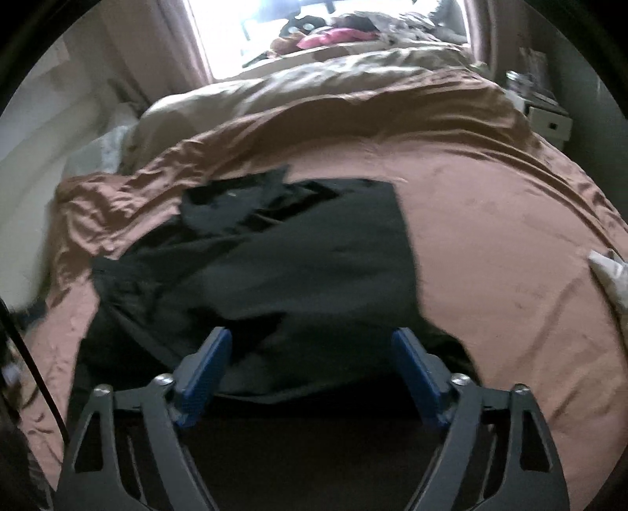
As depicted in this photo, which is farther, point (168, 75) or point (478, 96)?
point (168, 75)

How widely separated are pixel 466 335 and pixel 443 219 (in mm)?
165

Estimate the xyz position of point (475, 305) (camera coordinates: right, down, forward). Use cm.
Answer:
(17.1, 4.2, 21.6)

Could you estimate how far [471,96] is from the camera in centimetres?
42.0

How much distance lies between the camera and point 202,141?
0.59m

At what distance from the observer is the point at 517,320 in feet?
0.62

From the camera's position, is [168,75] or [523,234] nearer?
[523,234]

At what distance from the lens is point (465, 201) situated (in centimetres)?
31.0

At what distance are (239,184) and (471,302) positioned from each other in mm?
436

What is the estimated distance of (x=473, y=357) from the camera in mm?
185

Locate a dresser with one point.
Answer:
(550,117)

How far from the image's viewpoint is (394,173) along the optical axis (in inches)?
15.37

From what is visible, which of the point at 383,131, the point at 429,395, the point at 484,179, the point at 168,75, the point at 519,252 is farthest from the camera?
the point at 168,75

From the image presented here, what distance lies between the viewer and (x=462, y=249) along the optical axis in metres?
0.26

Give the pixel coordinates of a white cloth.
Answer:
[608,271]

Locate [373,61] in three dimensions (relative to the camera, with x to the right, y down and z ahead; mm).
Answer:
(229, -764, 681)

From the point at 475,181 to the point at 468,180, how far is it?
1.4 centimetres

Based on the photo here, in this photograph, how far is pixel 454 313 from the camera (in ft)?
0.72

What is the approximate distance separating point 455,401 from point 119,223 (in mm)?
809
